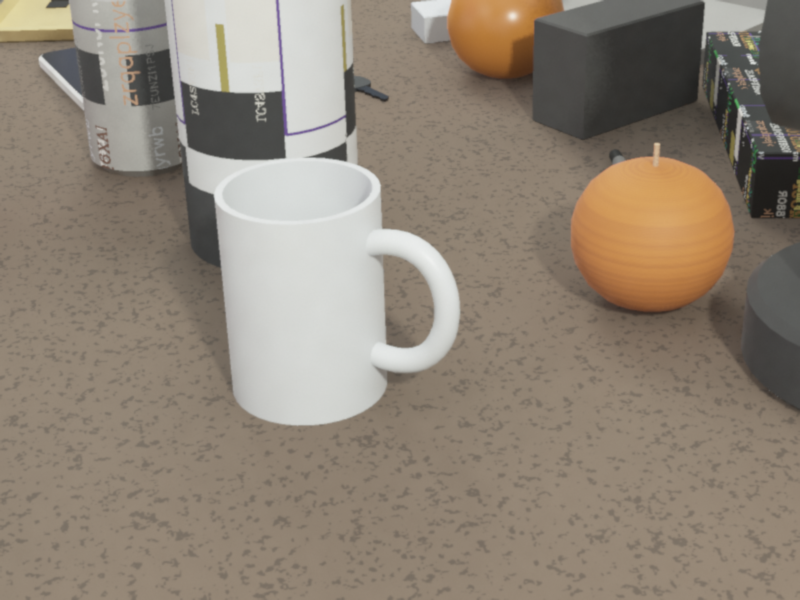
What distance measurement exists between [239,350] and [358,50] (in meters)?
0.475

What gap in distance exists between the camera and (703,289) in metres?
0.618

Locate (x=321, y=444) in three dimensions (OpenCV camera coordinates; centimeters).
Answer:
(-3.1, 5.7, 55.1)

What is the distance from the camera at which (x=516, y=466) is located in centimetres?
53.4

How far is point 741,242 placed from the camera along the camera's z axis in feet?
2.301

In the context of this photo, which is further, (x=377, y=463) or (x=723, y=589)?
(x=377, y=463)

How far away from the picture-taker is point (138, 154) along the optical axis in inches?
30.87

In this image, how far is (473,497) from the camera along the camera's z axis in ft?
1.697

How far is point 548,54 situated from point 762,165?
0.170m

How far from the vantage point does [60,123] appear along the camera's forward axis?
34.52 inches

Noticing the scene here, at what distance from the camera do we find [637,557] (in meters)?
0.484

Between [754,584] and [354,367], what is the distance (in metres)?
0.178

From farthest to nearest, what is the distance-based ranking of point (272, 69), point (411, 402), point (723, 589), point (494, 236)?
point (494, 236), point (272, 69), point (411, 402), point (723, 589)

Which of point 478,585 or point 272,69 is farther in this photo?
point 272,69

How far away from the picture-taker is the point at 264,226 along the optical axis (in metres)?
0.524

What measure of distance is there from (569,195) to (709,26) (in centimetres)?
31.8

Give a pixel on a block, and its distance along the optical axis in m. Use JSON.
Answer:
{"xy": [615, 63], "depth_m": 0.820}

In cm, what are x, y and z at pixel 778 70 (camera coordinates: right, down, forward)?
(14.2, -8.6, 52.5)
